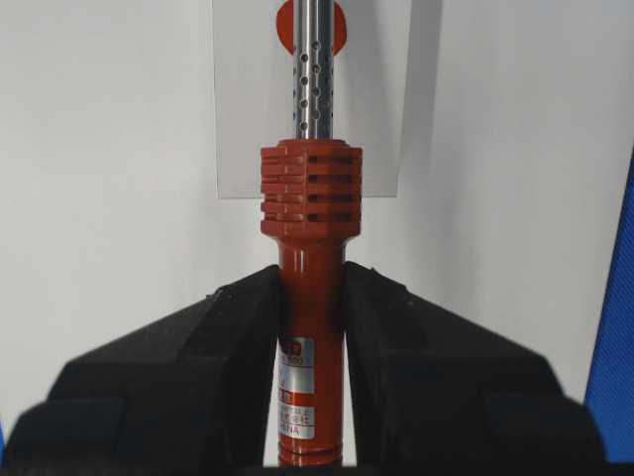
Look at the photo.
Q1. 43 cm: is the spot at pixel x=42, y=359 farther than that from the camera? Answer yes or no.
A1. No

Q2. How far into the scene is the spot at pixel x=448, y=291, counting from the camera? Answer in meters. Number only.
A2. 0.231

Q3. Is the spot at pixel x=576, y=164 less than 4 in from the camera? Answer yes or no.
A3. No

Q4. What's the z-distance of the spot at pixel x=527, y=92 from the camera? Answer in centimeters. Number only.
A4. 20.6

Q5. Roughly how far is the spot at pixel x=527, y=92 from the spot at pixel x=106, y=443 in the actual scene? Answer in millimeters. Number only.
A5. 179

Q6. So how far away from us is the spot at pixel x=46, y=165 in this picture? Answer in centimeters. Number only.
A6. 20.5

